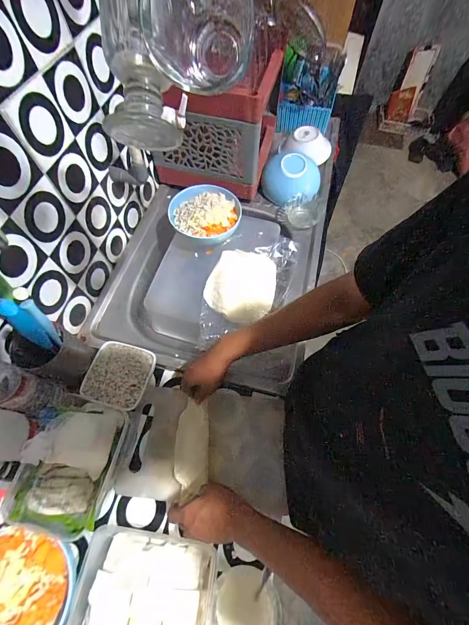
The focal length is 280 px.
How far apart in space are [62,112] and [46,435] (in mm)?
520

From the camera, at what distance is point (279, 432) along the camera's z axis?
1.878 feet

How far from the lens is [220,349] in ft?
1.630

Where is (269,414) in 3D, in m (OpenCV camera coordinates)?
(0.074, 0.212, 0.585)

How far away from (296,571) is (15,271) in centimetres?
58.2

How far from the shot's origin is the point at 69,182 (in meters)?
0.546

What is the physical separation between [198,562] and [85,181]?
2.354 ft

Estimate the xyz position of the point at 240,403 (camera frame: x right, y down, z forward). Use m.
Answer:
(0.015, 0.190, 0.594)

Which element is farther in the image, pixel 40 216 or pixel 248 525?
pixel 40 216

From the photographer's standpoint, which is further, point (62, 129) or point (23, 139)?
point (62, 129)

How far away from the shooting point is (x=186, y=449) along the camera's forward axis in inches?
21.19

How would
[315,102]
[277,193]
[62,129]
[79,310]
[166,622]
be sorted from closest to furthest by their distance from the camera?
[166,622] < [62,129] < [79,310] < [277,193] < [315,102]

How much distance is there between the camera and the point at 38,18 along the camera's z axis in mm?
410

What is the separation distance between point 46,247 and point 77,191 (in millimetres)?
132

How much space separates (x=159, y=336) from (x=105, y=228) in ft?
0.961

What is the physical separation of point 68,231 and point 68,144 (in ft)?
0.506

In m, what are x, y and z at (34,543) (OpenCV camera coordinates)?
(-0.303, 0.350, 0.445)

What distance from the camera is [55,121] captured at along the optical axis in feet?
1.562

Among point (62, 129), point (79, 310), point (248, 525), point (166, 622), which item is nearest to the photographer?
point (248, 525)

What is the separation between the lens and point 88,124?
21.45 inches

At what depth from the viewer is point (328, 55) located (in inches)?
33.29

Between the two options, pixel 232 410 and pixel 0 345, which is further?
pixel 232 410

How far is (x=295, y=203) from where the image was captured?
830 millimetres
